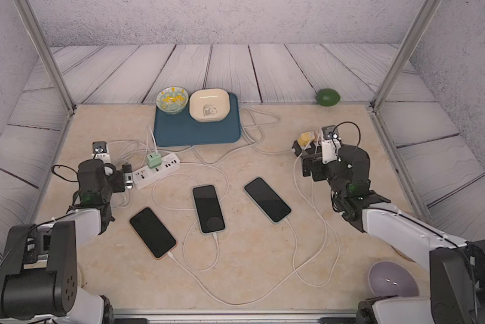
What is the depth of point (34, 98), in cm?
104.0
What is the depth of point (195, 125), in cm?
114.5
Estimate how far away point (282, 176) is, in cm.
103.5
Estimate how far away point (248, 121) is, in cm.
118.4
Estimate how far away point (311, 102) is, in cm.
126.5
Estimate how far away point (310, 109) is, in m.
1.226
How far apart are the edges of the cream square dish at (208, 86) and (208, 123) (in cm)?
14.6
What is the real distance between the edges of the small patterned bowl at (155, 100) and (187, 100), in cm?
11.9
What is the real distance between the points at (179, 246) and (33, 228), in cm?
46.1
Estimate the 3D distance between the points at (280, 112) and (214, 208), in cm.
47.2
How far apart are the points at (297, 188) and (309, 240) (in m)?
0.157
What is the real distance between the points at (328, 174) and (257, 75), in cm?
51.1
